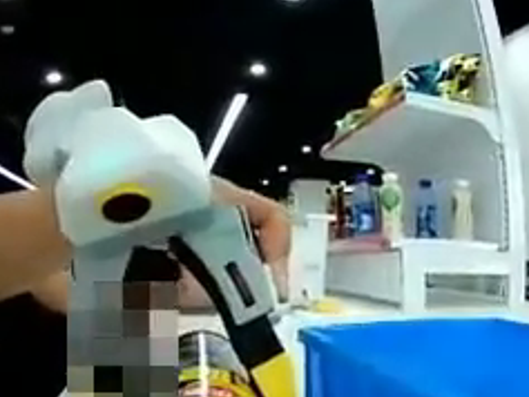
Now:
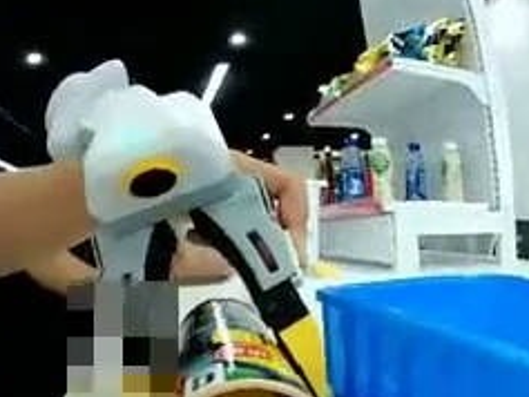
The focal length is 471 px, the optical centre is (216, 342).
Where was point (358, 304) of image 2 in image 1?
[333, 348]
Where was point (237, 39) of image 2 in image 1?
[256, 69]
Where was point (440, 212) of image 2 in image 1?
[449, 251]
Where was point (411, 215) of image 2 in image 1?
[419, 252]
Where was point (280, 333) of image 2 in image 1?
[252, 372]
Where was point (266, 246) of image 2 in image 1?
[244, 279]
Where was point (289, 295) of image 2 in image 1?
[264, 332]
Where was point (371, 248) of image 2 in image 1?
[378, 285]
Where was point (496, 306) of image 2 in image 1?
[488, 355]
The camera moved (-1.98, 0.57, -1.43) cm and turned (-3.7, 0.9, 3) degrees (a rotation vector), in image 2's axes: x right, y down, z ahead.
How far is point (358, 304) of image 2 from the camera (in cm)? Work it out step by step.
Same point in image 1: (333, 348)
Lens distortion: small
Without the rotation = (333, 348) rotated by (3.7, -0.9, -3) degrees = (325, 312)
Disparity in x = 325 - 358 = -33 px
Pixels from centre = 325 - 216 = 109 px
Depth = (focal length * move right - pixels from centre * move ahead) / disparity = (471 * (-1.98) - 109 * (-1.43)) / (-33) = (-932.58 - (-155.87)) / (-33) = -776.71 / (-33) = 23.5 cm
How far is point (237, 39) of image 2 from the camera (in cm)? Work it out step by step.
Same point in image 1: (256, 69)
Lens distortion: too large to triangulate
Depth: about 364.0 cm
